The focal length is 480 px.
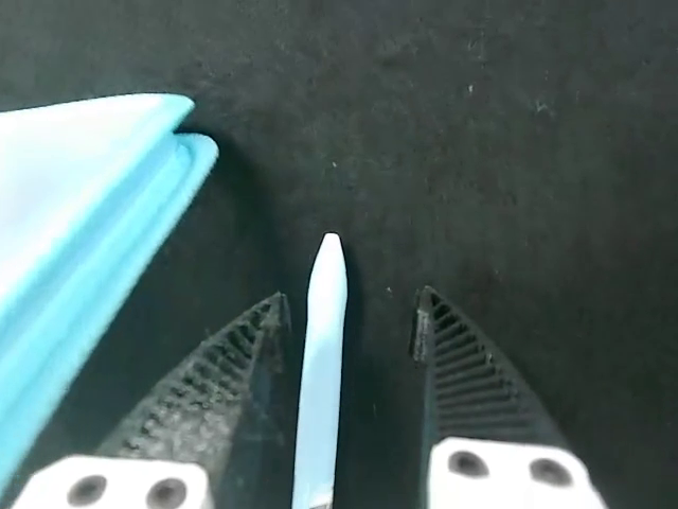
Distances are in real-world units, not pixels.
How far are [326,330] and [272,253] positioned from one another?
0.034 metres

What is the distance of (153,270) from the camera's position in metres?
0.164

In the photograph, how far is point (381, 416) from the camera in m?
0.140

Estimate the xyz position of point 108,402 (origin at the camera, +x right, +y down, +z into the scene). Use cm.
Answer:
(-7.4, 5.0, 16.0)

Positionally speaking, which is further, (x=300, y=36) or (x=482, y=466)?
(x=300, y=36)

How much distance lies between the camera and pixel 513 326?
0.447 feet

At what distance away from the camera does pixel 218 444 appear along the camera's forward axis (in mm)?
83

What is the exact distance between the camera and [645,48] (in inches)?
5.51

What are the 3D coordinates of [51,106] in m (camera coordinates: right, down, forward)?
(-0.107, -0.055, 0.184)

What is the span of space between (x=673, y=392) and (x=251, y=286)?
0.122 metres

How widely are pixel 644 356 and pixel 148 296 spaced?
0.492 ft

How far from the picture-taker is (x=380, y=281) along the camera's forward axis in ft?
0.481

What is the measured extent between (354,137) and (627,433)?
0.374 ft

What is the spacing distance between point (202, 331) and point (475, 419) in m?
0.097

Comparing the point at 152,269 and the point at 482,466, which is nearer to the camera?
the point at 482,466

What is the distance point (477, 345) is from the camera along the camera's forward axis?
110 mm

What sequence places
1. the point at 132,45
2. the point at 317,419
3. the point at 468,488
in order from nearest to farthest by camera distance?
the point at 468,488 < the point at 317,419 < the point at 132,45

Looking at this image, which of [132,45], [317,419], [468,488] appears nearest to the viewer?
[468,488]

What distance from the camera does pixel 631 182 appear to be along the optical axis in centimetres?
13.6

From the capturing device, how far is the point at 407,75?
155 millimetres

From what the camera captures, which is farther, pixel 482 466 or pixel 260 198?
pixel 260 198

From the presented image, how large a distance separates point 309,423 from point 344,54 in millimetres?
117

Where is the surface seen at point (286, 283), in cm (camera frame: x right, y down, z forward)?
(-1.4, 1.1, 15.3)
